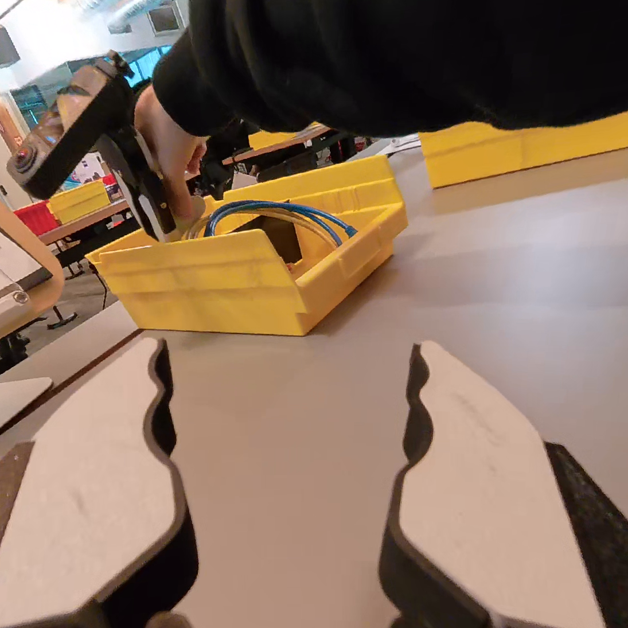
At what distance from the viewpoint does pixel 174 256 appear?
0.440m

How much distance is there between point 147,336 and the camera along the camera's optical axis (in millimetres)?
545

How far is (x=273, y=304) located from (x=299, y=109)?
0.150 meters

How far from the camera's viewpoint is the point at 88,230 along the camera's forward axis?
2.029 m

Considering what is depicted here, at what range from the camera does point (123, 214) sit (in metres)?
2.221

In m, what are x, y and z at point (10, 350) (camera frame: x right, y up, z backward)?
(-1.270, -0.162, -1.858)

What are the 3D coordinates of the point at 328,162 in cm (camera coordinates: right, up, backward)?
(11.5, 147.5, -494.5)

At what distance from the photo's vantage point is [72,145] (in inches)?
15.08

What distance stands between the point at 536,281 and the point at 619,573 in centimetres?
35.3

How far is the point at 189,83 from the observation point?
1.260ft

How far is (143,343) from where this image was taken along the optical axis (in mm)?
118

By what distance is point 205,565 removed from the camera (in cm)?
20.9

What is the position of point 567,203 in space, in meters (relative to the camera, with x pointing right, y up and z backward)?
(0.264, 0.110, -0.524)

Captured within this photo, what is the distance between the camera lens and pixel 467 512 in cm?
7.2
